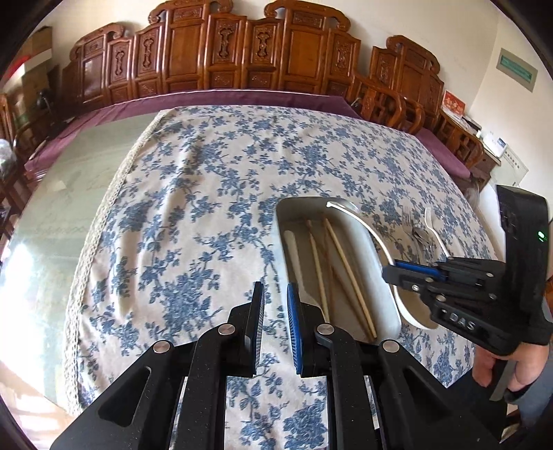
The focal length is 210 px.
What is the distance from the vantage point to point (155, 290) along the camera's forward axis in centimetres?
23.7

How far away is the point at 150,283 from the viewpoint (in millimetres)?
241

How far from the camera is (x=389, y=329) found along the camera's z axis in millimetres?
219

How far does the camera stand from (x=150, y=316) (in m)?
0.215

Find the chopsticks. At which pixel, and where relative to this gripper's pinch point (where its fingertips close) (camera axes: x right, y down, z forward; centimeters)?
(345, 262), offset (10.0, 0.4, 16.1)

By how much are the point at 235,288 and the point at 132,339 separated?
0.152 meters

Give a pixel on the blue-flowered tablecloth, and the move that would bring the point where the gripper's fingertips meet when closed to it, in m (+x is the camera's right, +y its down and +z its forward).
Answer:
[207,193], offset (-0.117, -0.106, 0.212)

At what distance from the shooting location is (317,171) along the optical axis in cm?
41.1

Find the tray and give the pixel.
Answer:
(283, 215)

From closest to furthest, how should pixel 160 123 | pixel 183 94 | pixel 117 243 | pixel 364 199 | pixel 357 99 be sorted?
pixel 117 243
pixel 364 199
pixel 160 123
pixel 183 94
pixel 357 99

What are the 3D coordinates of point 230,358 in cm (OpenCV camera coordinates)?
(-1.8, 4.7, 7.0)

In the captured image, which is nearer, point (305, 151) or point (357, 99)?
point (305, 151)

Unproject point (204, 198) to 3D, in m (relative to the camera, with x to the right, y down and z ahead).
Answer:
(-0.119, -0.062, 0.336)

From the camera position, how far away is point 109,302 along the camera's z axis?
8.32 inches

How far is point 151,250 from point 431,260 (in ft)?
1.566

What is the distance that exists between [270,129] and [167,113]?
0.335 m

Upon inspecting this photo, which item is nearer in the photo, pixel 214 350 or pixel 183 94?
pixel 214 350

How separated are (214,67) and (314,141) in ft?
3.150

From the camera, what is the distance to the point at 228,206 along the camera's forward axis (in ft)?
1.090

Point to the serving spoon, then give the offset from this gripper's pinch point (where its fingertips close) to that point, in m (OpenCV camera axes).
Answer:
(366, 228), offset (0.124, -0.045, 0.144)

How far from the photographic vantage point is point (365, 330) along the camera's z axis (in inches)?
9.53
